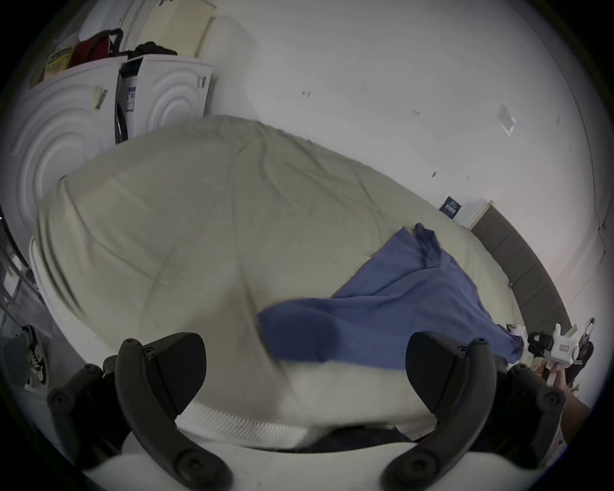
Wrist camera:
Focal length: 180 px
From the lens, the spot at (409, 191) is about 978 mm away.
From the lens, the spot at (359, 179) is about 674 mm away.
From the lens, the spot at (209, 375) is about 134 mm away.
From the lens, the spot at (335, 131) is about 955 mm away.
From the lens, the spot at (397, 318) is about 256 mm away.
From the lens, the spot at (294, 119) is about 939 mm away.
